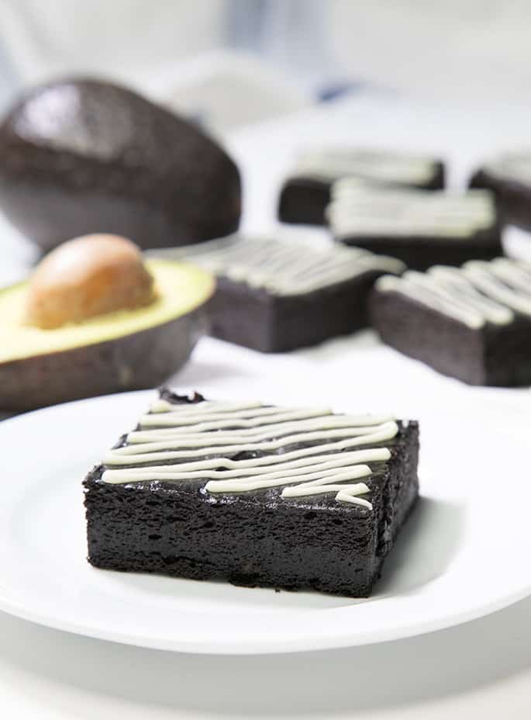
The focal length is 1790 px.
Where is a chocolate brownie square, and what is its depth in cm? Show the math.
Position in the image: (253, 495)
Edges: (86, 497), (416, 493)
Apparent size = √((416 − 86)² + (497 − 493)²) = 330 px
Real size ≈ 6.9 cm
Distance from the camera = focal length × real size ÷ apparent size = 1790 × 6.9 ÷ 330 = 37.4 cm
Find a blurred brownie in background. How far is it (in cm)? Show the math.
Position in the image: (416, 223)
Edges: (326, 211), (500, 234)
Apparent size = √((500 − 326)² + (234 − 211)²) = 176 px
Real size ≈ 5.6 cm
Distance from the camera = focal length × real size ÷ apparent size = 1790 × 5.6 ÷ 176 = 57.0 cm
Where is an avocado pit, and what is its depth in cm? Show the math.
Position in the image: (87, 281)
Edges: (27, 301), (143, 264)
Apparent size = √((143 − 27)² + (301 − 264)²) = 122 px
Real size ≈ 3.2 cm
Distance from the camera = focal length × real size ÷ apparent size = 1790 × 3.2 ÷ 122 = 47.0 cm
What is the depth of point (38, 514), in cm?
38.5
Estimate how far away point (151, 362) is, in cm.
47.1
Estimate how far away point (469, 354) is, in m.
0.493
